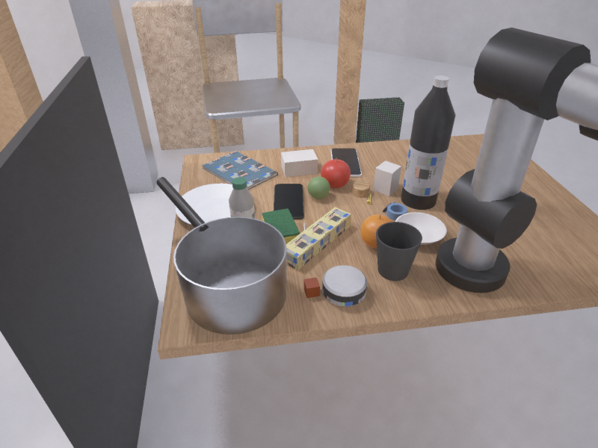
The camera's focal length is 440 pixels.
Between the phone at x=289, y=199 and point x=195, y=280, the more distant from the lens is the phone at x=289, y=199.
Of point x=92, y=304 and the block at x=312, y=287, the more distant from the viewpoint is point x=92, y=304.
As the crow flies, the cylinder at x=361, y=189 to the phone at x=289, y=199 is 184 mm.
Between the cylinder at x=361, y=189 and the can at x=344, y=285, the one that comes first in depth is the can.
